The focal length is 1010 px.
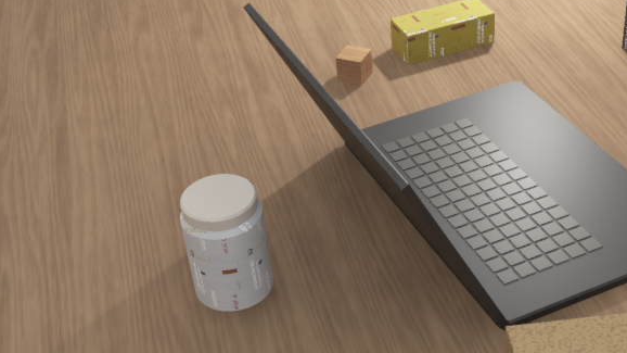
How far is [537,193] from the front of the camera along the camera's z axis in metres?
1.04

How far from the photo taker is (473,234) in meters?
1.00

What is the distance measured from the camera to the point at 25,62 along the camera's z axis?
1.40m

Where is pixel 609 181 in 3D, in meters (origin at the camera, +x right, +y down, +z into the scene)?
(0.312, 0.006, 1.052)

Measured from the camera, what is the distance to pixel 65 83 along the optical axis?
1.34m

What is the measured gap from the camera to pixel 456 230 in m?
1.01

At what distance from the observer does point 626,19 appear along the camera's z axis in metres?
1.26

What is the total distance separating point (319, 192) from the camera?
1102 mm

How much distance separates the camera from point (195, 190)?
0.93m

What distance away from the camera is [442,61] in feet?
4.28
